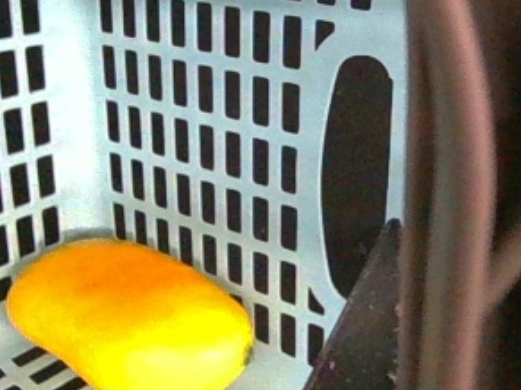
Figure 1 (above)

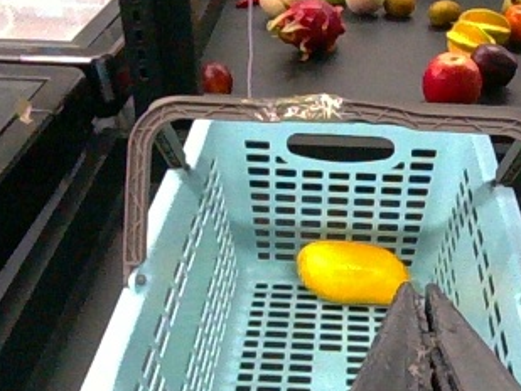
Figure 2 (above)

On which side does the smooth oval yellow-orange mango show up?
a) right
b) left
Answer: a)
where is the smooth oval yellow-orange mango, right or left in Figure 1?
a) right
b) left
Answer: b)
